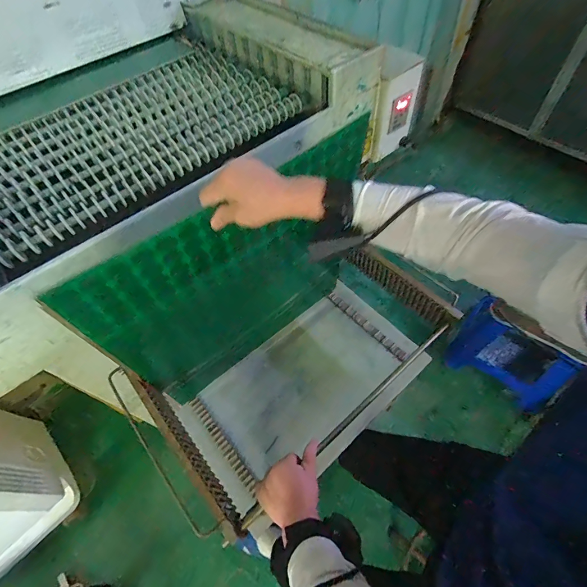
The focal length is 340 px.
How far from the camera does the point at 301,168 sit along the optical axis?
55.1 cm

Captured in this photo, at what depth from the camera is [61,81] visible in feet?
2.958

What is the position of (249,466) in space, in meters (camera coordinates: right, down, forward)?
(-0.104, 0.413, 0.803)

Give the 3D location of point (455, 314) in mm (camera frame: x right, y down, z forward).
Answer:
(341, 45, 714)

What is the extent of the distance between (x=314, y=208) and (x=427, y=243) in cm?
14.0

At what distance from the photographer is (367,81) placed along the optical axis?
75.4 cm

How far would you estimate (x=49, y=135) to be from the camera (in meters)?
0.754

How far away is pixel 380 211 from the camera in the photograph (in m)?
0.412

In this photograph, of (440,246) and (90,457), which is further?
(90,457)

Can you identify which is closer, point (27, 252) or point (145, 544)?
point (27, 252)

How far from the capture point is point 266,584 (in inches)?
42.14

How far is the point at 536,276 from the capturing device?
0.327 m

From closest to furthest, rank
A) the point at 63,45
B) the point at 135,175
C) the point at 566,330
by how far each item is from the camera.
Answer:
the point at 566,330 < the point at 135,175 < the point at 63,45

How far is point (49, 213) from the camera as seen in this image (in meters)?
0.606

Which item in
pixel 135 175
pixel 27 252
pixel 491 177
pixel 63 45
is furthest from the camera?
pixel 491 177

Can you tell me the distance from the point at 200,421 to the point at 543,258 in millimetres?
810

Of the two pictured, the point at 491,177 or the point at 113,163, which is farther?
the point at 491,177

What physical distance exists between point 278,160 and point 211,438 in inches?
26.75

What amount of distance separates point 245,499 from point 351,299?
1.996ft

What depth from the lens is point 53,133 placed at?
75.7 cm

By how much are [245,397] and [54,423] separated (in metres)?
1.026

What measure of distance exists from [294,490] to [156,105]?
86.6 centimetres

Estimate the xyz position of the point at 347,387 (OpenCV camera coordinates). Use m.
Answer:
(0.145, 0.253, 0.909)
